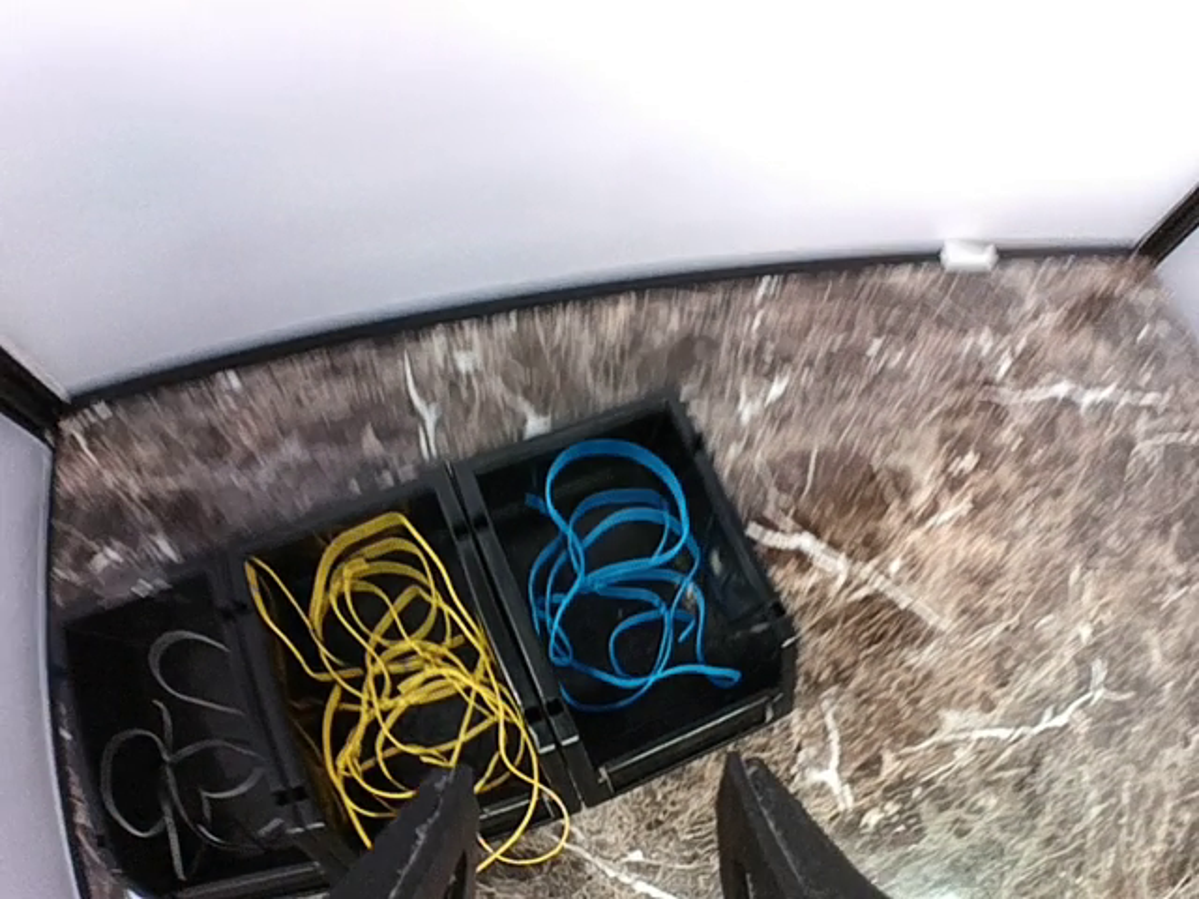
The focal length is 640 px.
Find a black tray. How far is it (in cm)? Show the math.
Location: (602, 766)
Opposite edges: (517, 637), (745, 543)
Size in pixels = sqrt((745 - 517)**2 + (637 - 543)**2) = 247 px
Actual size ~ 11.4 cm
Depth = focal length * actual size / size in pixels = 640 * 11.4 / 247 = 29.5 cm
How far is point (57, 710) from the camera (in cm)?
30.5
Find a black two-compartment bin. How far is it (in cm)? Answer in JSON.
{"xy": [193, 815], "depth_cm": 27.8}
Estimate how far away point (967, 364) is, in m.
0.445
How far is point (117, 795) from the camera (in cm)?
23.4
